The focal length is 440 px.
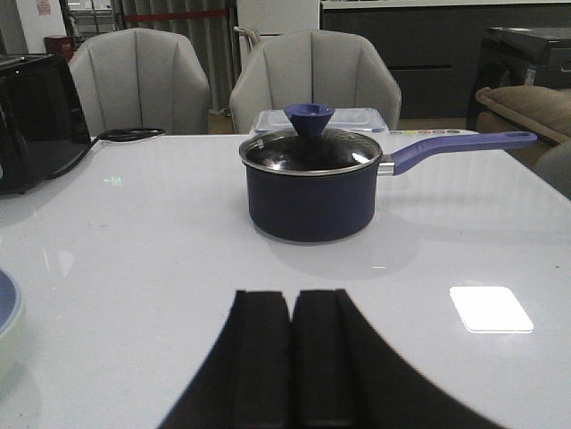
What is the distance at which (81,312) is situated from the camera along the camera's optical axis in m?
0.406

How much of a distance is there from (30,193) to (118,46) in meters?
0.995

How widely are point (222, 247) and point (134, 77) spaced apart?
47.92 inches

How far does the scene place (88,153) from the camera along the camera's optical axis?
2.697 ft

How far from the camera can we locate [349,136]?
1.797 feet

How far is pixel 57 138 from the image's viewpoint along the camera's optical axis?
723 mm

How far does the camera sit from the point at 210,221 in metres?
0.563

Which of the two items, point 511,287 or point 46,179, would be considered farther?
point 46,179

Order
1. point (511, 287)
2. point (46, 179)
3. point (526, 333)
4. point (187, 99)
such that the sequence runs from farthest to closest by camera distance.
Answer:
point (187, 99) > point (46, 179) > point (511, 287) > point (526, 333)

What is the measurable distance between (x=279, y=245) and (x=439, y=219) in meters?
0.205

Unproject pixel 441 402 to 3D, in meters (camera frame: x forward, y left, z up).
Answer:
(0.074, -0.026, -0.033)

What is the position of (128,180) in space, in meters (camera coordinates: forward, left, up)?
(0.696, 0.244, 0.038)

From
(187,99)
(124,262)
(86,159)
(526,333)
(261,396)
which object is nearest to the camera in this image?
(261,396)

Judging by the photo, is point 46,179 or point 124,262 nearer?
point 124,262

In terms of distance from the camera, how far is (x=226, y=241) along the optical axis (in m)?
0.514

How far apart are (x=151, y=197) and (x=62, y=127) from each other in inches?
9.34

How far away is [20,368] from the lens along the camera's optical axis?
0.348m

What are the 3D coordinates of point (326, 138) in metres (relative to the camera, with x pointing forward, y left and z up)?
(0.533, -0.054, 0.080)

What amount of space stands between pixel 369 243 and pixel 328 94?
933 millimetres

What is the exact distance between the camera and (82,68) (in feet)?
4.715

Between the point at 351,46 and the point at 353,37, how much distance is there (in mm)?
31

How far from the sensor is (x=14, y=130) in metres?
0.621

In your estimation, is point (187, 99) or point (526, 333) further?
point (187, 99)
